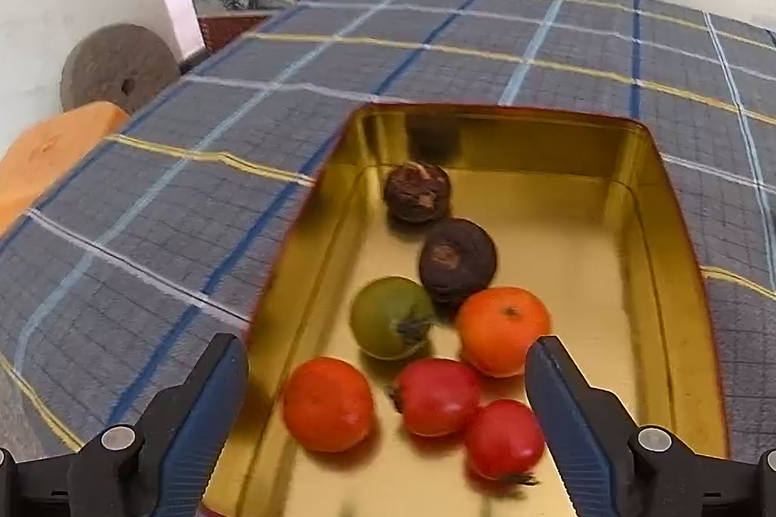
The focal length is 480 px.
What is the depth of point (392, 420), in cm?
18.9
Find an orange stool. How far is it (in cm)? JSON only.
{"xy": [49, 148], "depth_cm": 74.0}
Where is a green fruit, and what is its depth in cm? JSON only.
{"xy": [392, 310], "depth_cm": 19.5}
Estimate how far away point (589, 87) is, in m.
0.371
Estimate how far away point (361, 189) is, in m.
0.290
